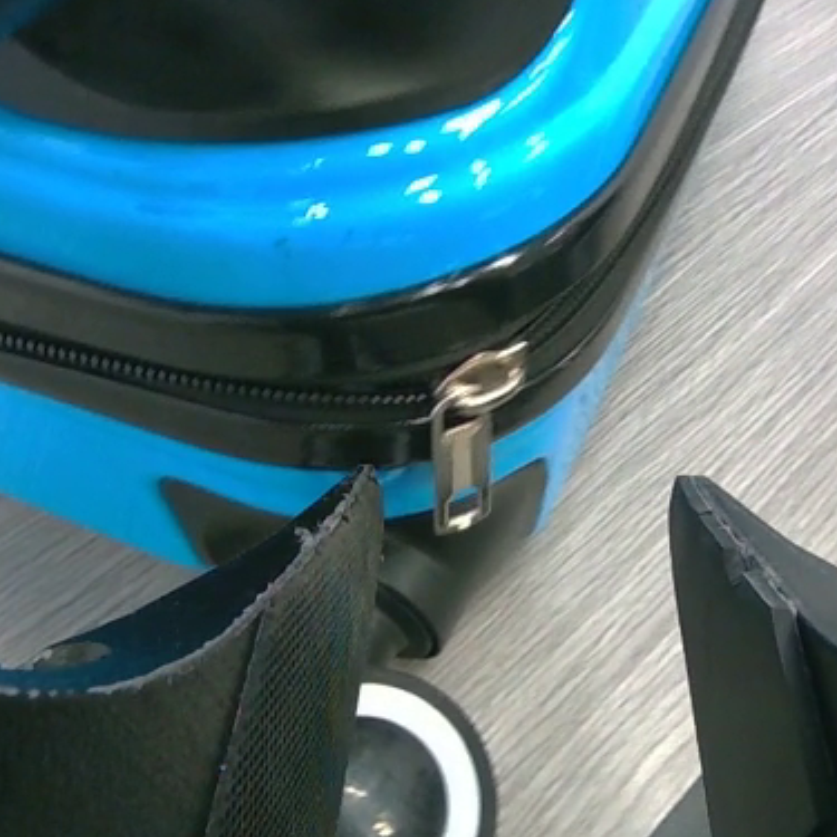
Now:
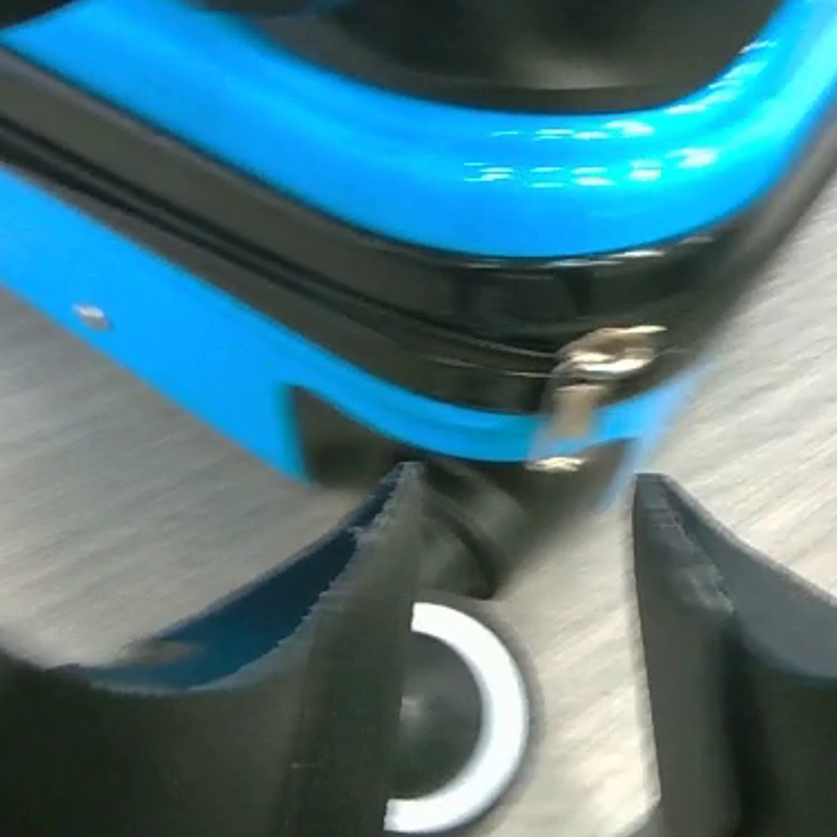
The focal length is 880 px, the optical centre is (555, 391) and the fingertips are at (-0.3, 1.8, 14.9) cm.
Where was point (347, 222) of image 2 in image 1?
[165, 299]
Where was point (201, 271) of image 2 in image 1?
[23, 379]
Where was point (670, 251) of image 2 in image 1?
[537, 253]
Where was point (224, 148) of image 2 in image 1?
[0, 240]
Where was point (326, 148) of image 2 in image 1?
[116, 220]
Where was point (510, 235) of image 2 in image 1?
[363, 274]
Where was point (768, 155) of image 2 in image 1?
[622, 130]
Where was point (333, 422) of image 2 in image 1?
[217, 508]
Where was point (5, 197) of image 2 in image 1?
out of view
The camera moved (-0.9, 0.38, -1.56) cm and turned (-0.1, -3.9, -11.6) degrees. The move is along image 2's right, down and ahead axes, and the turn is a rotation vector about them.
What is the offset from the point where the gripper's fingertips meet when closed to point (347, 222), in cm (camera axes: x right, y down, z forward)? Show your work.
Same point in image 1: (165, 299)
Lens distortion: small
With the camera's turn undone = (165, 299) rotated by (0.1, 3.9, 11.6) degrees = (260, 231)
Parallax in x = 260 - 347 = -87 px
Pixels from centre = 260 - 555 = -295 px
Depth = (focal length * move right - pixels from centre * move ahead) / parallax = (880 * (-0.9) - (-295) * (-1.56)) / (-87) = (-792 - 460.2) / (-87) = -1252.2 / (-87) = 14.4 cm
Right of the camera = (x - centre x) * depth / focal length = (347 - 555) * 14.4 / 880 = -3.4 cm
Down from the camera = (y - centre y) * depth / focal length = (222 - 391) * 14.4 / 880 = -2.8 cm
Offset = (right, down, depth) - fingertips = (-3.4, -2.8, 14.4) - (-0.3, 1.8, 14.9) = (-3.1, -4.6, -0.5) cm
Is that point where the fingertips would close? no
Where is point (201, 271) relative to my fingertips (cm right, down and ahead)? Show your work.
Same point in image 1: (23, 379)
Lens distortion: small
With the camera's turn undone = (23, 379) rotated by (0.1, 3.9, 11.6) degrees = (114, 281)
Parallax in x = 114 - 201 = -87 px
Pixels from centre = 114 - 555 = -441 px
Depth = (focal length * move right - pixels from centre * move ahead) / parallax = (880 * (-0.9) - (-441) * (-1.56)) / (-87) = (-792 - 687.96) / (-87) = -1479.96 / (-87) = 17.0 cm
Right of the camera = (x - centre x) * depth / focal length = (201 - 555) * 17.0 / 880 = -6.8 cm
Down from the camera = (y - centre y) * depth / focal length = (271 - 391) * 17.0 / 880 = -2.3 cm
Offset = (right, down, depth) - fingertips = (-6.8, -2.3, 17.0) - (-0.3, 1.8, 14.9) = (-6.5, -4.1, 2.1) cm
Is that point where the fingertips would close? no
